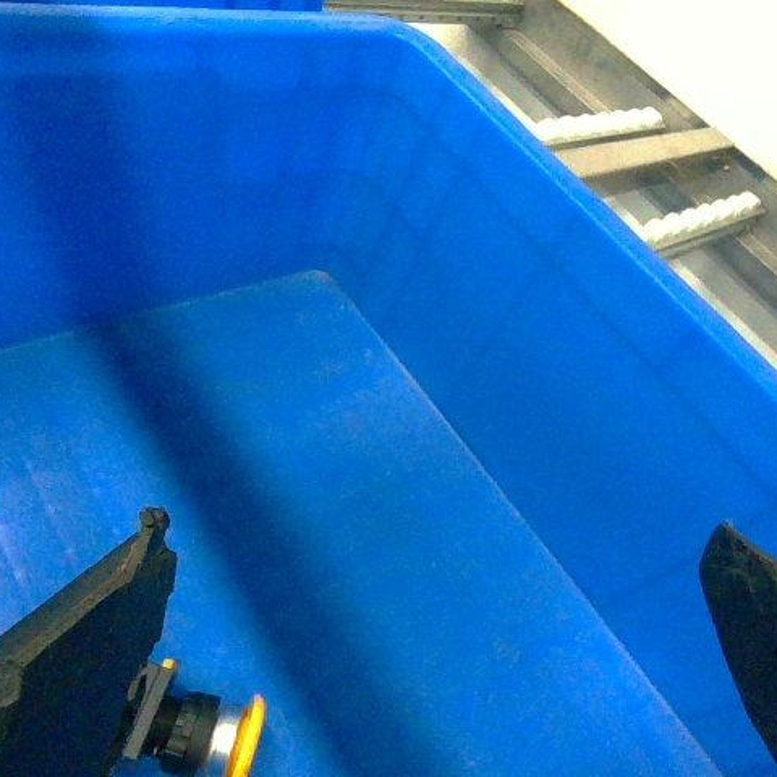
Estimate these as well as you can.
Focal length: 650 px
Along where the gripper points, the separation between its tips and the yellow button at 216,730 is 2.4 in.
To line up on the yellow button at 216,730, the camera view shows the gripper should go down.
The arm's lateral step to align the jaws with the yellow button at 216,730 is 2.7 in left.
